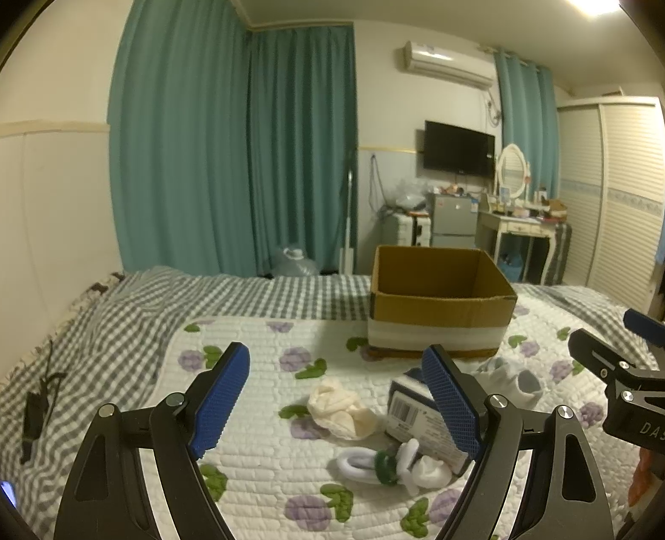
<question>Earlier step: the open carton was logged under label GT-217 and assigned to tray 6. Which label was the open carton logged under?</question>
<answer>Label GT-217</answer>
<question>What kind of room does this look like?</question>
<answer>It looks like a bedroom, seen from over a bed.</answer>
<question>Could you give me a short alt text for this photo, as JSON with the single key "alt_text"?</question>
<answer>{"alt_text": "Two black grippers with blue pads reach over an open cardboard box and some small items, with teal curtains behind."}</answer>
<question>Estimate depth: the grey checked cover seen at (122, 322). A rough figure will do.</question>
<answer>32 cm</answer>
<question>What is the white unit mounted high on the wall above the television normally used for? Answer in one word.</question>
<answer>Cooling</answer>
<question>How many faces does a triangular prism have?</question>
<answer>A triangular prism has five faces.</answer>
